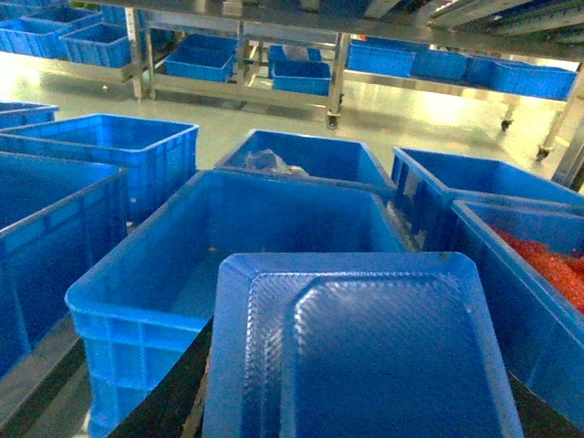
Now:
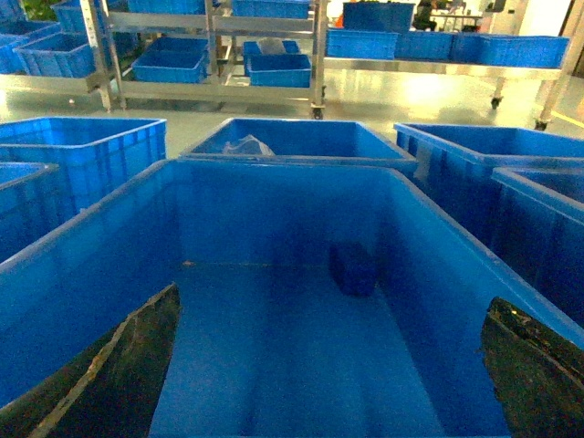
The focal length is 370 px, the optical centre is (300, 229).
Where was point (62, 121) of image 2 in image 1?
[111, 119]
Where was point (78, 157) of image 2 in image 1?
[134, 159]
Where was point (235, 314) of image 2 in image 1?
hidden
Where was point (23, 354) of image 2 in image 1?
[130, 292]
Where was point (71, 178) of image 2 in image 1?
[128, 174]
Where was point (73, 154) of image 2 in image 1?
[131, 156]
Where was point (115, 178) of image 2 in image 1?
[158, 174]
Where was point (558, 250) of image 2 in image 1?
[481, 267]
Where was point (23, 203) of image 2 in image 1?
[107, 196]
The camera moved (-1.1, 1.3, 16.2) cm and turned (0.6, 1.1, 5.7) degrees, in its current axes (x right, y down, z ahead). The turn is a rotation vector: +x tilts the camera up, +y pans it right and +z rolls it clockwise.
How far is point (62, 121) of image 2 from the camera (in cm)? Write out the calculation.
Same point in image 1: (111, 119)
Lens distortion: small
With the camera's turn undone = (111, 119) rotated by (-0.6, -1.1, -5.7) degrees = (93, 142)
Shift in x = 93 - 62 = 31 px
Pixels from centre = 93 - 300 = -207 px
Depth = (focal length * move right - pixels from centre * move ahead) / shift = (370 * (-1.1) - (-207) * 16.2) / 31 = (-407 - (-3353.4)) / 31 = 2946.4 / 31 = 95.0 cm
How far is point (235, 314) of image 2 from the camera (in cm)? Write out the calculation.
Same point in image 1: hidden, so can't triangulate
Depth by eye ≈ 44.9 cm
